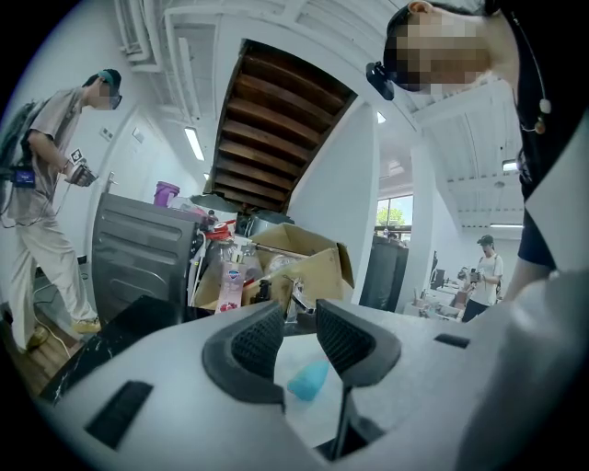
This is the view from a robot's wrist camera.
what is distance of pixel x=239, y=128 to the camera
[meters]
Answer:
Approx. 1.34 m.
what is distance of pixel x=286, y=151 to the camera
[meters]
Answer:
Approx. 1.60 m.
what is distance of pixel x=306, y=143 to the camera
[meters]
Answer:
Approx. 1.61 m.
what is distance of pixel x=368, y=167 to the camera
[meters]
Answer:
Approx. 1.01 m.
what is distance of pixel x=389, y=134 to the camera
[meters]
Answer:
Approx. 1.30 m.
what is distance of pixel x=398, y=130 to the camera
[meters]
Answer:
Approx. 1.17 m.
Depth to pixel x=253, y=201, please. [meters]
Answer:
Approx. 2.26 m.
